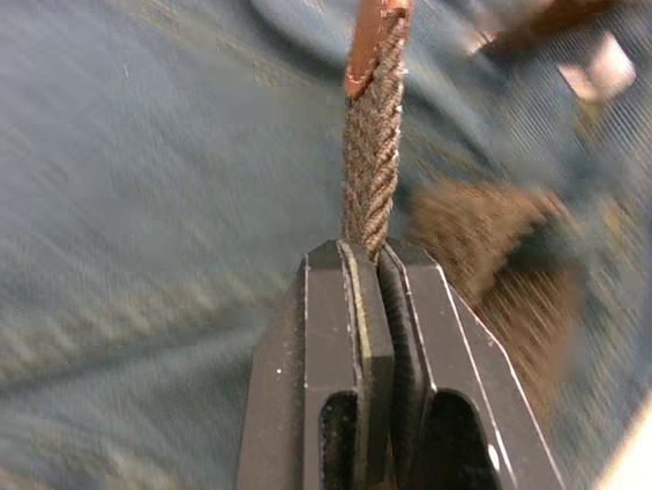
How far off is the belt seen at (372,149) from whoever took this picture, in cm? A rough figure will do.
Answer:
9
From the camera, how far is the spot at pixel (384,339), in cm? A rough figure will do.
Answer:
6
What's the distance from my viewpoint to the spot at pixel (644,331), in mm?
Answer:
142
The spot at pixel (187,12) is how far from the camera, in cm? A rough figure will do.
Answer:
17
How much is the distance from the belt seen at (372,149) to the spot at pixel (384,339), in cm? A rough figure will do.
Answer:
4
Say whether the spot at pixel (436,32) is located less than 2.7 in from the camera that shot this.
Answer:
no
